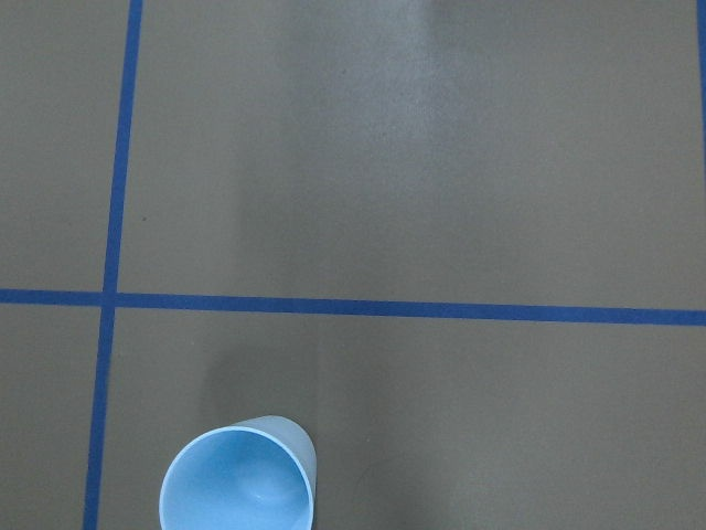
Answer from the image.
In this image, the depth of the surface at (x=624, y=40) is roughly thirty-five centimetres.
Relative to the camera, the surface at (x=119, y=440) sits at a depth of thirty-four centimetres.
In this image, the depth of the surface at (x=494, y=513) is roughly thirty-two centimetres.
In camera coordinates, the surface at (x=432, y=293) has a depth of thirty-four centimetres.
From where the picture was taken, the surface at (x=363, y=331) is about thirty-four centimetres away.
